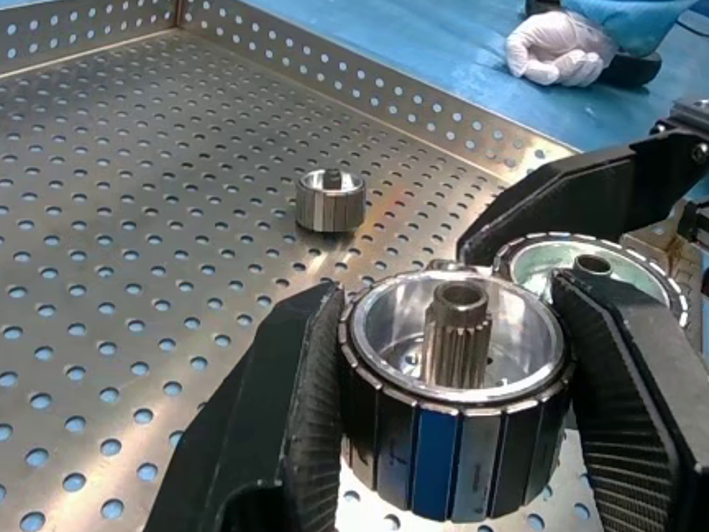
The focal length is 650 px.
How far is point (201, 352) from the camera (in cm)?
25.4
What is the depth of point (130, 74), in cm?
42.4
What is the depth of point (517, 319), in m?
0.10
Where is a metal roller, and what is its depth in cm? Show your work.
Position in the image: (457, 360)
Edge pixels: (343, 395), (568, 395)
Span in pixels = 568 - 343 = 225 px
True span ~ 2.9 cm
Depth = focal length * true span / span in pixels = 650 * 2.9 / 225 = 8.4 cm
